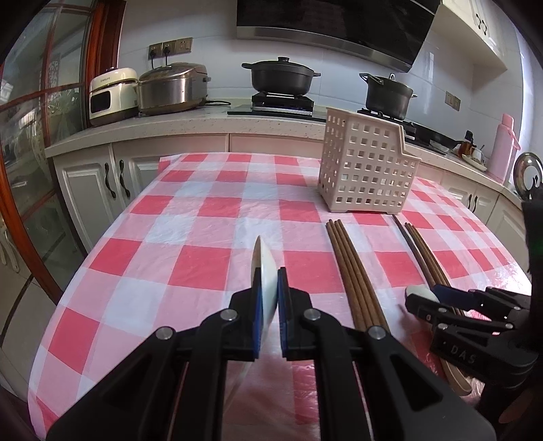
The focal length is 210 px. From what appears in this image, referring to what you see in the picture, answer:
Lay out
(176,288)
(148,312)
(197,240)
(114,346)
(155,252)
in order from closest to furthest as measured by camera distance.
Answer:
(114,346) < (148,312) < (176,288) < (155,252) < (197,240)

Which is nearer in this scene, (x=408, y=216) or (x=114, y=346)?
(x=114, y=346)

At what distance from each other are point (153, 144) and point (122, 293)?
0.47 meters

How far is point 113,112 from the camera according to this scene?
583mm

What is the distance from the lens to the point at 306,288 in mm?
187

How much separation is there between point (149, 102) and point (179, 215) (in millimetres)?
607

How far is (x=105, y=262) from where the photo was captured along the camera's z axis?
182mm

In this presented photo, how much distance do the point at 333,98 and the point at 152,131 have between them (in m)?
0.90

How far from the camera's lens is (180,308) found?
15.6cm

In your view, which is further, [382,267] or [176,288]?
[382,267]

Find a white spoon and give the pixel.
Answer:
(265, 271)

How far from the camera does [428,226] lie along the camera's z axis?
0.30m

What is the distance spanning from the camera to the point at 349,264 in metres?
0.21

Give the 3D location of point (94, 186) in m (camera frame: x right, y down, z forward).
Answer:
(-0.621, -0.132, 0.536)

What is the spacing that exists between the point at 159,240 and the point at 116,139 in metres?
0.46

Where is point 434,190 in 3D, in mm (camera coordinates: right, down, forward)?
(479, -98, 472)

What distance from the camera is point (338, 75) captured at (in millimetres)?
848

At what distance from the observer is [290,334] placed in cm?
6.9
